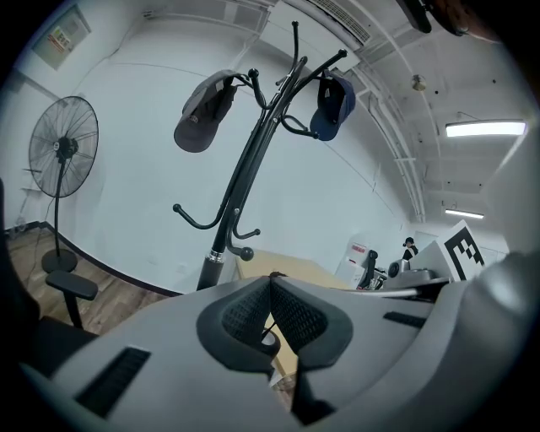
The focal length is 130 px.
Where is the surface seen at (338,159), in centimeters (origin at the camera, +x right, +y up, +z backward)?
(92.3, 73.9, -151.7)

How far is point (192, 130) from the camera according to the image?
293 mm

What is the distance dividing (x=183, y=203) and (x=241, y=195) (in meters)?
0.951

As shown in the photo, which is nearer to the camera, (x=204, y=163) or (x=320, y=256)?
(x=204, y=163)

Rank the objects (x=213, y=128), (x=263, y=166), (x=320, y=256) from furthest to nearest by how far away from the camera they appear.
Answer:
(x=320, y=256), (x=263, y=166), (x=213, y=128)

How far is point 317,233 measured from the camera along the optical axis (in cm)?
154.5

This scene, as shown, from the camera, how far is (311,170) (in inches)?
54.54

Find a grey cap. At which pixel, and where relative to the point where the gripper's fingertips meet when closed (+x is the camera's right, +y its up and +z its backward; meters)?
(202, 109), offset (-0.220, 0.383, -0.192)

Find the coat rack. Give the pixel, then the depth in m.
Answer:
(245, 168), 0.294 m

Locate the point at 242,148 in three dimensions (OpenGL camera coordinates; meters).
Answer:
(-0.252, 0.605, -1.081)

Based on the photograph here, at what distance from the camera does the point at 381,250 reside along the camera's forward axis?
2418 mm

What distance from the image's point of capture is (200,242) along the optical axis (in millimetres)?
1071

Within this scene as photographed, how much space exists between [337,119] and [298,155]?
0.962m

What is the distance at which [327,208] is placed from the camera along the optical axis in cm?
155.1

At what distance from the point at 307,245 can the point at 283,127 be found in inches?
54.51

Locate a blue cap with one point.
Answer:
(334, 100)

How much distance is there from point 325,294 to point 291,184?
1317mm

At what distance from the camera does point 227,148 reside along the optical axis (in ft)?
3.385

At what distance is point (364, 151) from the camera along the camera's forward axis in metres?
1.720

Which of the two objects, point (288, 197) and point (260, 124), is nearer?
point (260, 124)
